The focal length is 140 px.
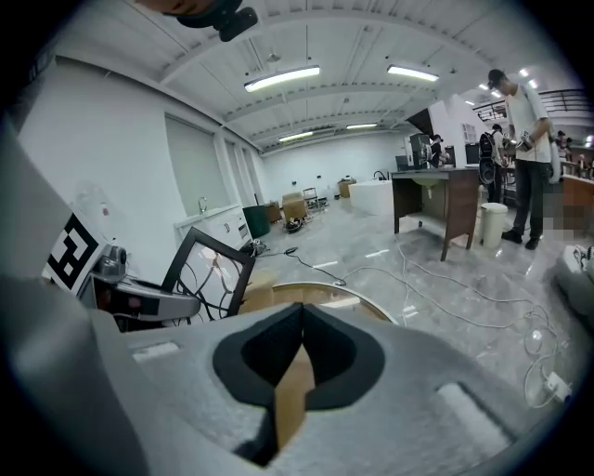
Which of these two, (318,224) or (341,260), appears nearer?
(341,260)

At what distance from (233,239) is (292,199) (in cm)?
231.6

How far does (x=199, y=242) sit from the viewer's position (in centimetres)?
18.1

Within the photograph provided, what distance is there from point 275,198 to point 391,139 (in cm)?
542.2

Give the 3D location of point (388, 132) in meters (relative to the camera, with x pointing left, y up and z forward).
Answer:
(-3.636, 4.107, 4.521)

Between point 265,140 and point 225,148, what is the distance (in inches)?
86.01

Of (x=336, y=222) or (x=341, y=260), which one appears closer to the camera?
(x=341, y=260)

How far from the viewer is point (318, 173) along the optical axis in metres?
5.185

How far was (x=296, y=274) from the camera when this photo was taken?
134.8 cm

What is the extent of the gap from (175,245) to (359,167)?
19.676 feet

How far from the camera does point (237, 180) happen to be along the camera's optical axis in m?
3.644

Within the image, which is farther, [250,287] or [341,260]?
[341,260]

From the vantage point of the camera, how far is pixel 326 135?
4.622m

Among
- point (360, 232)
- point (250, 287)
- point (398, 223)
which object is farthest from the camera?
point (360, 232)

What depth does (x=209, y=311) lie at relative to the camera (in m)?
0.161

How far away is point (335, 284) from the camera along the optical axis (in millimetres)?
1044

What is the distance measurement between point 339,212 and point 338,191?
230.3 cm

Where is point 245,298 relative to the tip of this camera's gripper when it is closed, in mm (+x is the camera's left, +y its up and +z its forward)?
(135, -120, 224)

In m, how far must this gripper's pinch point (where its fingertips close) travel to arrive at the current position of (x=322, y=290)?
0.396

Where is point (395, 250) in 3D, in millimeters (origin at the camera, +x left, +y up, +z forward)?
(-989, -191, 1287)

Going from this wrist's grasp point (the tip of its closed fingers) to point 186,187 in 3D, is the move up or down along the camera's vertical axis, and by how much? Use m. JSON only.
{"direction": "up", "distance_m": 0.765}

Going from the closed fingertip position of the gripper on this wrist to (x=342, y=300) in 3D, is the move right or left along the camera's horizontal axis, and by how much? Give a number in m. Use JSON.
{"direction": "right", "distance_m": 0.142}

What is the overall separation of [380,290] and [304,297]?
0.705m

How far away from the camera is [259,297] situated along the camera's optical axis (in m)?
0.357

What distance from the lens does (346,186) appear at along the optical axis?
5.260 meters

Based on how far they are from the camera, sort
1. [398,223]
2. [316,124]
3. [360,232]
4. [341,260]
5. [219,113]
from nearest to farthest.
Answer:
[341,260]
[398,223]
[360,232]
[219,113]
[316,124]

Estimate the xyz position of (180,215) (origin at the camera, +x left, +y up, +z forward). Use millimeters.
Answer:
(1595, 224, 1537)
